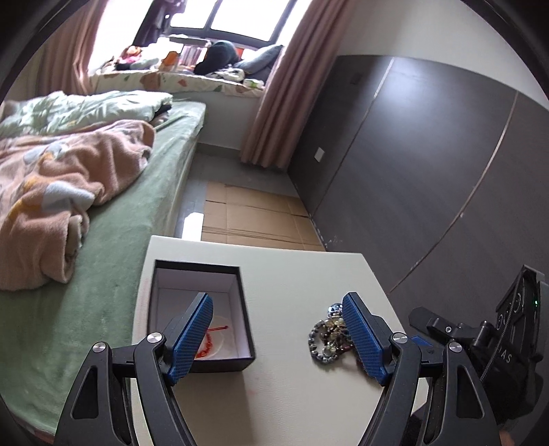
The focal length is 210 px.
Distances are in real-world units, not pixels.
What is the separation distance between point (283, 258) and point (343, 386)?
0.23 m

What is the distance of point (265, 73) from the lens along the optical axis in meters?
1.35

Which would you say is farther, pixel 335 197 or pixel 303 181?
pixel 303 181

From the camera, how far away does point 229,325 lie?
0.24 m

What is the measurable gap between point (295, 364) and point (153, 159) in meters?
0.56

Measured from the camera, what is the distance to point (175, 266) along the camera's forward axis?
222 mm

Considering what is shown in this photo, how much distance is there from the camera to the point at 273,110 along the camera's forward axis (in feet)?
4.34

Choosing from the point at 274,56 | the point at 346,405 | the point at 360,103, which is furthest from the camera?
the point at 274,56

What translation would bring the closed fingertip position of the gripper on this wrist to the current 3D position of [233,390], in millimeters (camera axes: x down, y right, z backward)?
(132, -46, -54)

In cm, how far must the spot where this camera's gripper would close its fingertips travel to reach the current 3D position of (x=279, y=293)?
18.8

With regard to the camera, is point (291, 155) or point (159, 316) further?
point (291, 155)

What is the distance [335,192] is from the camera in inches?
45.37

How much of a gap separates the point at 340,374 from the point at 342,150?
115.9 centimetres

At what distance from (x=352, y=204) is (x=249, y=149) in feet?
3.02

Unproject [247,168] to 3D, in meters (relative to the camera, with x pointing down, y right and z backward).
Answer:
(-0.570, -0.229, -1.640)

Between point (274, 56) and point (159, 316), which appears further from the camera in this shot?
point (274, 56)

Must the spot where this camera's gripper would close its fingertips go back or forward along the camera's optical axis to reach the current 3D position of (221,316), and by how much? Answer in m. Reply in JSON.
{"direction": "forward", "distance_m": 0.117}

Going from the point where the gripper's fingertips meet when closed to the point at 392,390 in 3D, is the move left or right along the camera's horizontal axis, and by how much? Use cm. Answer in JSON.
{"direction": "right", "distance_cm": 3.6}

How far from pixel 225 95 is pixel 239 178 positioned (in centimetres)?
67.4

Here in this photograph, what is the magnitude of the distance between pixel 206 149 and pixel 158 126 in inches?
39.00

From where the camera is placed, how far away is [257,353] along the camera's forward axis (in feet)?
0.76

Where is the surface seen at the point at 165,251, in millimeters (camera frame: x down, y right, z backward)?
(19, -167, -289)

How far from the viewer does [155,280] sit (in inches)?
7.93

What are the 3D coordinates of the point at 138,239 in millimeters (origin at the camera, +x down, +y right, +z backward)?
(1, -219, -287)

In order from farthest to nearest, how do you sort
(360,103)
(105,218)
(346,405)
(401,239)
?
(360,103) > (401,239) > (105,218) > (346,405)

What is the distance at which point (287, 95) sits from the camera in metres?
1.26

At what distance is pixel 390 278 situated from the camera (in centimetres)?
73.8
